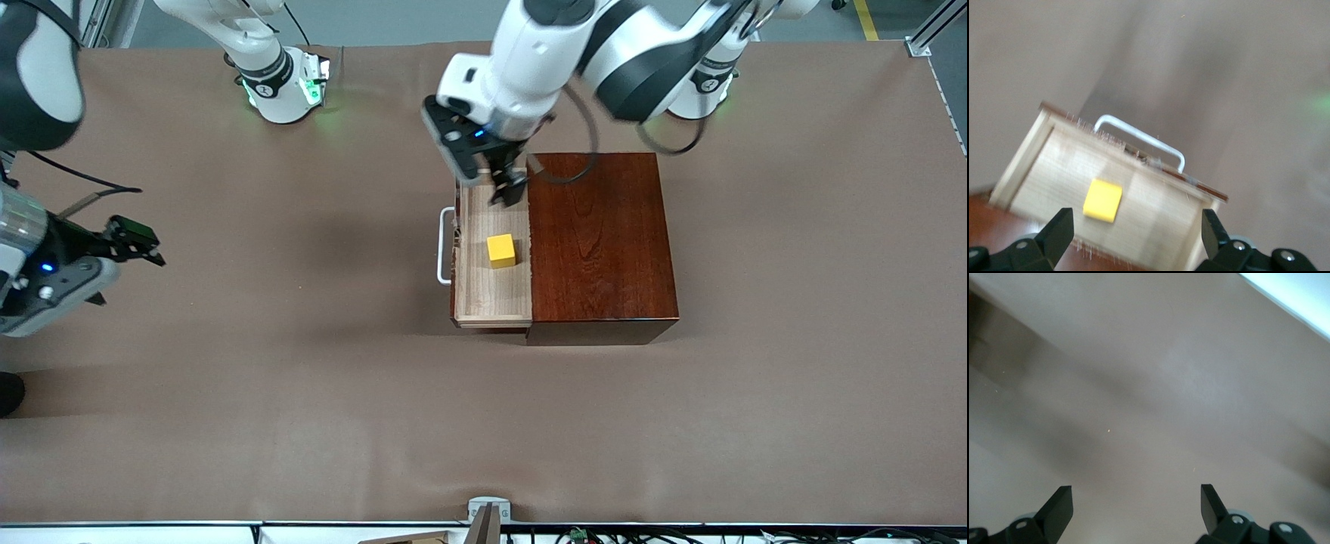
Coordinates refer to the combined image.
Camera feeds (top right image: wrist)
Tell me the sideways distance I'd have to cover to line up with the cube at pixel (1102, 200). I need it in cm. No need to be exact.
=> Left by 7 cm
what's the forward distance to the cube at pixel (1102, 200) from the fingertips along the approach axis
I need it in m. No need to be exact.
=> 0.17 m
